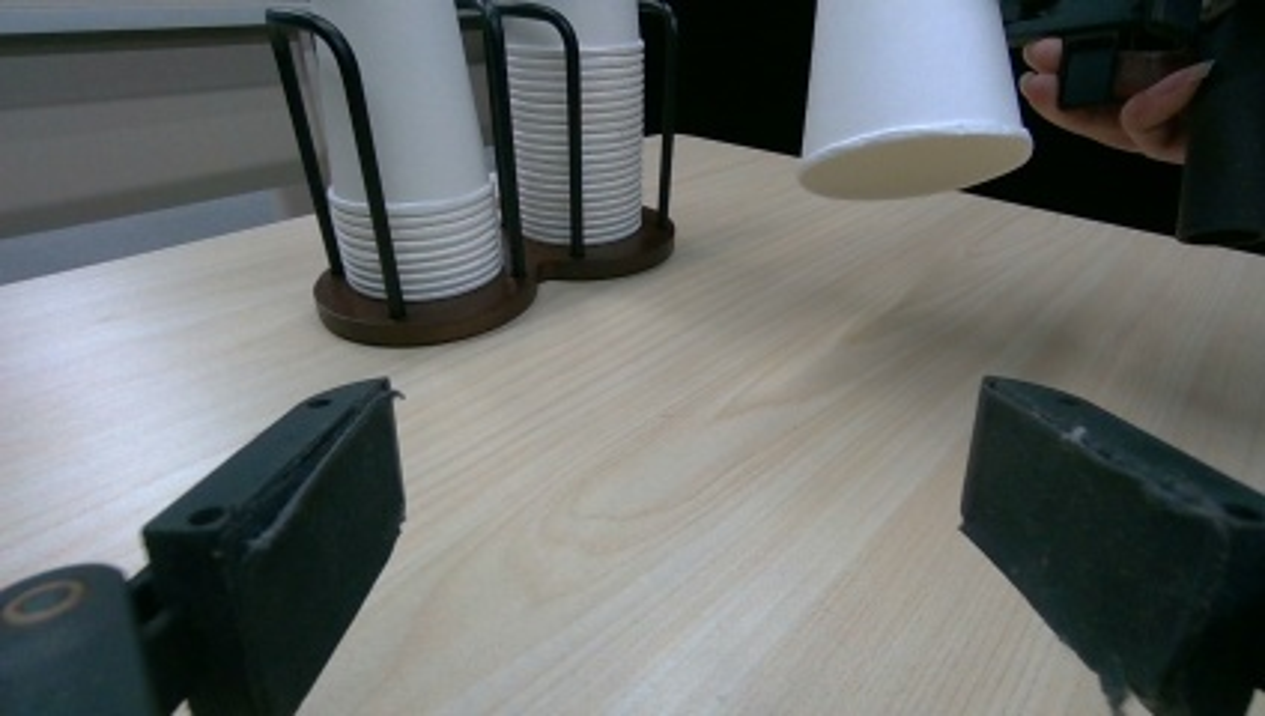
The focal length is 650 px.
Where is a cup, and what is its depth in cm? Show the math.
Location: (914, 129)
Edges: (810, 99), (1015, 99)
Apparent size = 1015 − 810 = 205 px
Physical size ≈ 6.6 cm
Distance from the camera = focal length × physical size / apparent size = 650 × 6.6 / 205 = 20.9 cm
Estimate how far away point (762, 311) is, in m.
0.316
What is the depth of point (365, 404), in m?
0.086
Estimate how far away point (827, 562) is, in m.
0.182
